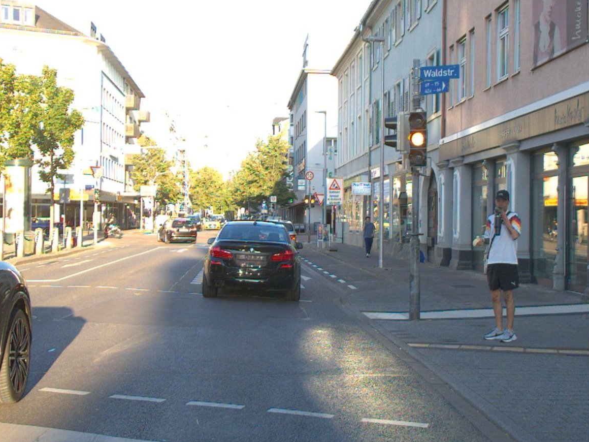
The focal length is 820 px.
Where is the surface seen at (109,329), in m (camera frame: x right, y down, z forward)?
(-2.42, 1.36, 10.64)

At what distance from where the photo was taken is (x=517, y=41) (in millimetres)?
20228

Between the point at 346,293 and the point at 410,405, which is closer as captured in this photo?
the point at 410,405

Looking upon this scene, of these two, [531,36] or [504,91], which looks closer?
[531,36]

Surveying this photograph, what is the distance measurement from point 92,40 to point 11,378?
229ft

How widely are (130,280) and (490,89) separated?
34.9 feet

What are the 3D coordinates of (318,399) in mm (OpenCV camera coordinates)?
(196, 1413, 6849)

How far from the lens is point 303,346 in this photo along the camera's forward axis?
9.80m

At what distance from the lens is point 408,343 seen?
10268mm

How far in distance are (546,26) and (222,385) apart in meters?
13.5

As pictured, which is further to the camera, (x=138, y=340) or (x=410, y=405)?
(x=138, y=340)

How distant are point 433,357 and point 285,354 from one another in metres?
1.63

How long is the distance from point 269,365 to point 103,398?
2229 millimetres

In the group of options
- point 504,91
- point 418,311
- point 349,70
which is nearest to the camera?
point 418,311

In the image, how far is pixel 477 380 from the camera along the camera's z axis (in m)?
7.76

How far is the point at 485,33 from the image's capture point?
22.5 m

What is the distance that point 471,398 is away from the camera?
692cm

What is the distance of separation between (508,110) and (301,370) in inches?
555

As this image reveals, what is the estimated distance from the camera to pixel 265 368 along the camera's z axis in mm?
8125

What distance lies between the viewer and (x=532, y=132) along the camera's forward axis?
18.8m

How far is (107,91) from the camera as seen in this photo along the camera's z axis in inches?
3064

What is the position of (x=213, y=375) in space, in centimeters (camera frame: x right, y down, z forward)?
(-78, 140, 780)

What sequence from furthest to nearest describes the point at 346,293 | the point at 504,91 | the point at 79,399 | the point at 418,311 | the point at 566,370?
the point at 504,91
the point at 346,293
the point at 418,311
the point at 566,370
the point at 79,399
